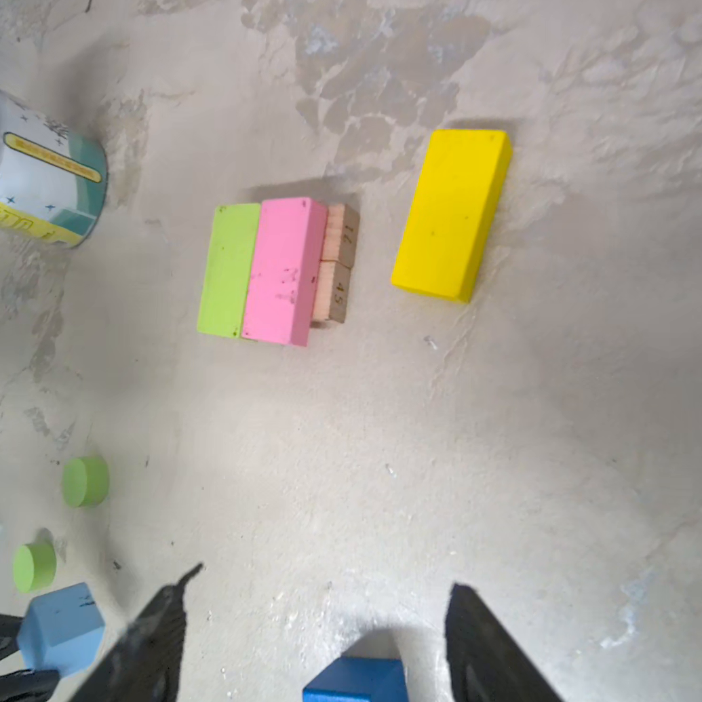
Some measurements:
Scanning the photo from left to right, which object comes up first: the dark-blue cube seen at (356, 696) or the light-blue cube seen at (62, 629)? the light-blue cube
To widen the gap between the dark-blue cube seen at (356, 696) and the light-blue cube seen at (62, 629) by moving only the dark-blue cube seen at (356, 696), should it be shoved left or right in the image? right
